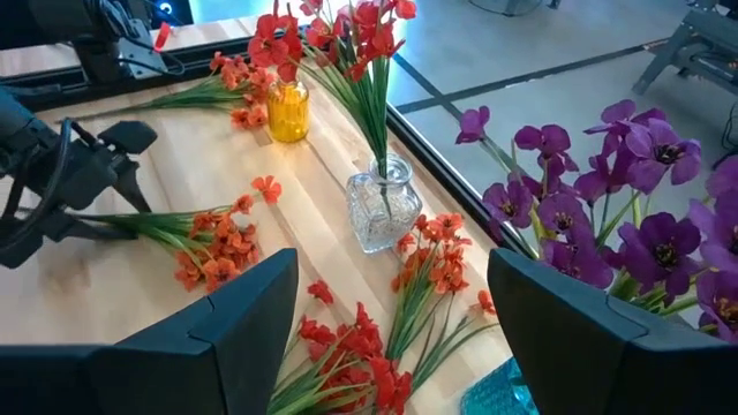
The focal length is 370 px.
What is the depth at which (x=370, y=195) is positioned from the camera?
0.401 m

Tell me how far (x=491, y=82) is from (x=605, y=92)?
81.3cm

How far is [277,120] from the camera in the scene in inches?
21.89

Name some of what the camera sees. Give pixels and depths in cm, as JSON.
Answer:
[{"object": "purple flowers", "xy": [661, 251], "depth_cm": 15.2}]

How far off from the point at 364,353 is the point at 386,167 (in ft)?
0.595

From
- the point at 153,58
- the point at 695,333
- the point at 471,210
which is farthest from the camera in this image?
the point at 153,58

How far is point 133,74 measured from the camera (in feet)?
1.952

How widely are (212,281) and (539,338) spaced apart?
0.393 metres

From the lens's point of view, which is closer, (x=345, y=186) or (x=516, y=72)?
(x=345, y=186)

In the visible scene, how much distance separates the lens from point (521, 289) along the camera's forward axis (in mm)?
88

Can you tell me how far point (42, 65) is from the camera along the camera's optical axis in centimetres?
61.5

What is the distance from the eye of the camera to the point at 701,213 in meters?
0.129

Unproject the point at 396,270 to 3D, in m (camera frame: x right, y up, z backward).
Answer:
(0.035, -0.081, -0.461)

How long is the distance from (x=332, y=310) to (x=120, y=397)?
39.1 cm

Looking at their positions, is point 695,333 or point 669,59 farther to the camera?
point 669,59

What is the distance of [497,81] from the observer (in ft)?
7.979

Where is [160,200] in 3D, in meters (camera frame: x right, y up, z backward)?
(-0.267, 0.006, -0.480)

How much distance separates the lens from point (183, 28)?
0.735 m
